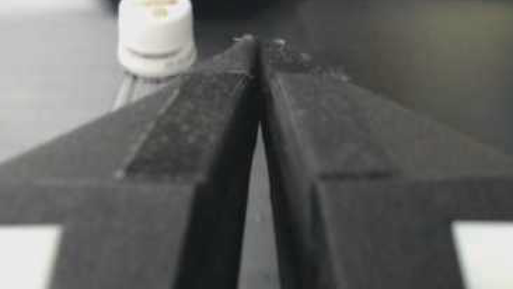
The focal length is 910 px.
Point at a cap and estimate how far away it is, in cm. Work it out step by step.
Location: (154, 28)
Edge pixels: (118, 31), (192, 31)
Apparent size = 192 - 118 = 74 px
True size ~ 3.2 cm
Distance from the camera = focal length * true size / apparent size = 910 * 3.2 / 74 = 39.4 cm
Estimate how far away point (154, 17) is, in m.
0.380
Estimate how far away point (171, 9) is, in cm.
38.5
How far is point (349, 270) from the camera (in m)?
0.078
